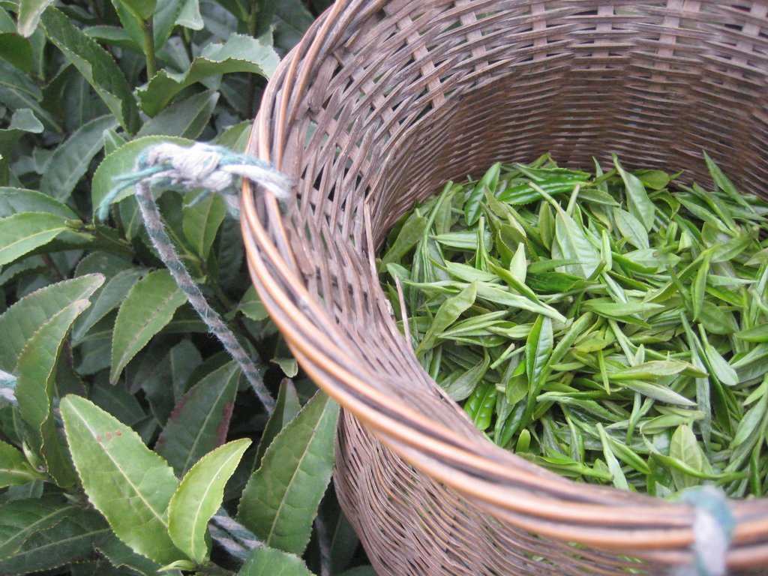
* **closer one (the leaf stem near (150, 48), the green leaf near (122, 478)):** The green leaf
* **closer one (the surface at (528, 488), the surface at (435, 53)):** The surface at (528, 488)
* **the surface at (329, 418) depth from viewpoint:** 37.7 cm
* **the surface at (401, 88) z distance from camera:** 39.3 cm
* **the green leaf near (122, 478) distance from the surface at (435, 53):** 22.6 cm
